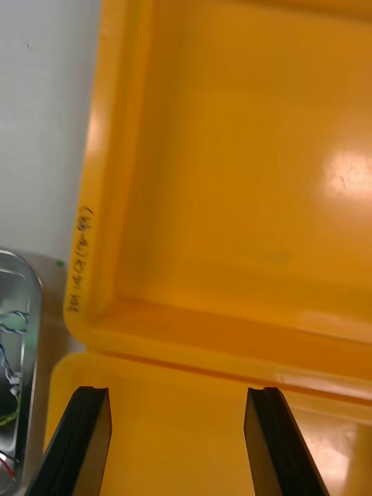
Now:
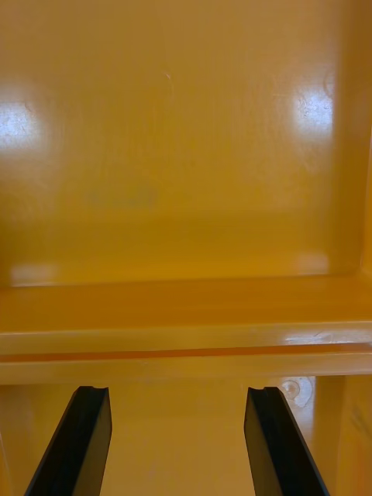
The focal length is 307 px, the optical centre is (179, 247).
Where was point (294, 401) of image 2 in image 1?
[352, 452]
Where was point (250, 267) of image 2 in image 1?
[346, 331]
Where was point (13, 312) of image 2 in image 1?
[169, 328]
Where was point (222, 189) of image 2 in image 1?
[341, 266]
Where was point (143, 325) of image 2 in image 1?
[283, 364]
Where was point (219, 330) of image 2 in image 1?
[341, 381]
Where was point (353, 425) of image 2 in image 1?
out of view
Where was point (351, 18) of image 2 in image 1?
out of view
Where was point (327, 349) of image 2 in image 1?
out of view
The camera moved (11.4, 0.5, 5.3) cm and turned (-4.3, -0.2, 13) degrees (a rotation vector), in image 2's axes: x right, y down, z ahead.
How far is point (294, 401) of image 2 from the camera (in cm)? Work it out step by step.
Match in image 1: (352, 452)
Lens distortion: small
Without the rotation = (352, 452) rotated by (4.3, 0.2, -13) degrees = (384, 379)
Parallax in x = 384 - 294 = 90 px
Pixels from centre = 384 - 179 = 205 px
Depth = (focal length * move right - pixels from centre * move ahead) / parallax = (307 * 11.4 - 205 * 5.3) / 90 = (3499.8 - 1086.5) / 90 = 2413.3 / 90 = 26.8 cm
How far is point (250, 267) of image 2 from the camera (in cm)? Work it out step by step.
Match in image 1: (346, 331)
Lens distortion: small
Without the rotation = (346, 331) rotated by (4.3, 0.2, -13) degrees = (357, 268)
Parallax in x = 357 - 250 = 107 px
Pixels from centre = 357 - 179 = 178 px
Depth = (focal length * move right - pixels from centre * move ahead) / parallax = (307 * 11.4 - 178 * 5.3) / 107 = (3499.8 - 943.4) / 107 = 2556.4 / 107 = 23.9 cm
